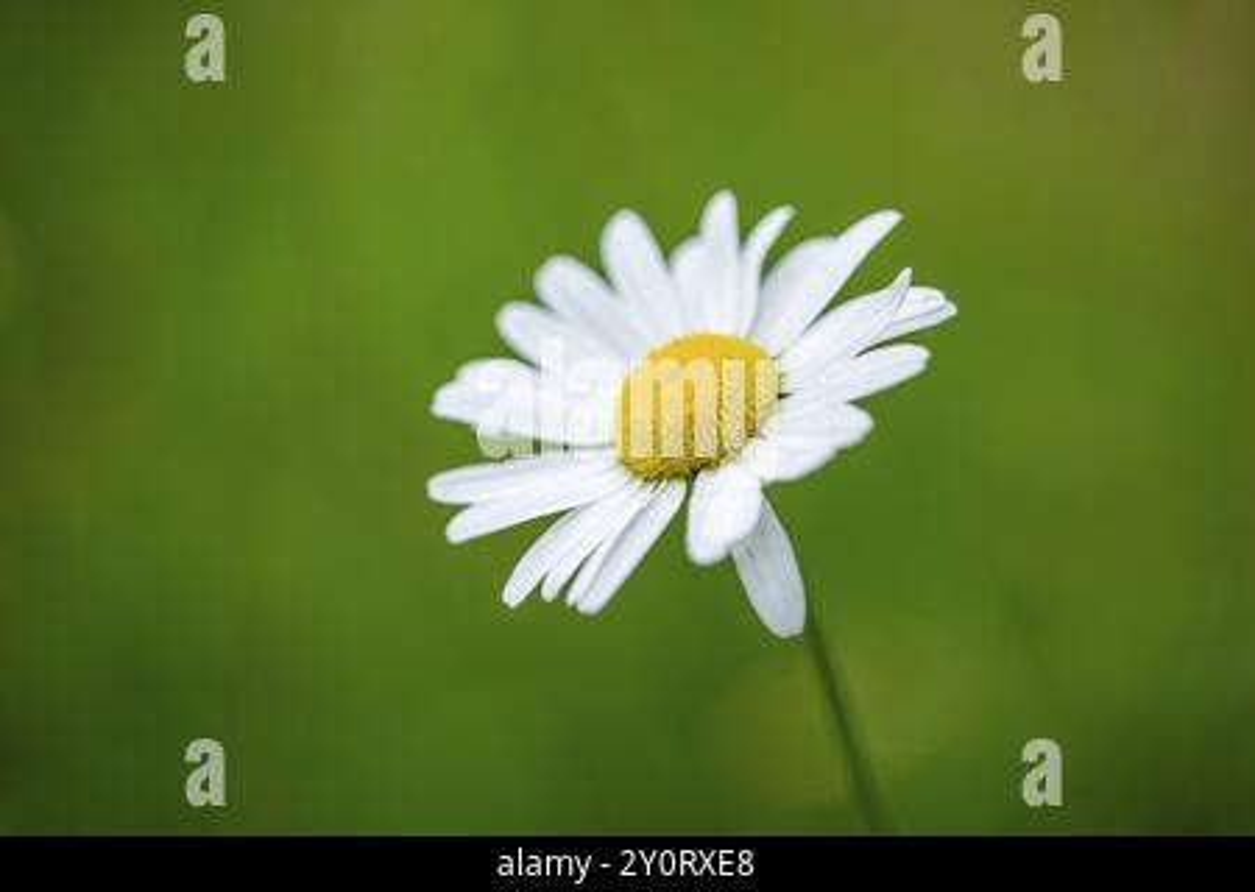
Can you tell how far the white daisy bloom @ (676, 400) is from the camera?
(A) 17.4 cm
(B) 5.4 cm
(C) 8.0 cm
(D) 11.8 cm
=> (A)
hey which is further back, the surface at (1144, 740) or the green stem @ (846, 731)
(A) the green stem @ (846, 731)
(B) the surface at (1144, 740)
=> (B)
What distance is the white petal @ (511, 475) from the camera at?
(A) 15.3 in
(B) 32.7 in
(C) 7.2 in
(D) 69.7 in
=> (C)
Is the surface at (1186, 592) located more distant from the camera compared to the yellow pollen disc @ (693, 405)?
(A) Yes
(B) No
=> (A)
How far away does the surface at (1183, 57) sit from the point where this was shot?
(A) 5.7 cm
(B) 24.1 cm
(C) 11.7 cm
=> (B)
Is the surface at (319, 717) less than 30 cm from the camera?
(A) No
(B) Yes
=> (B)
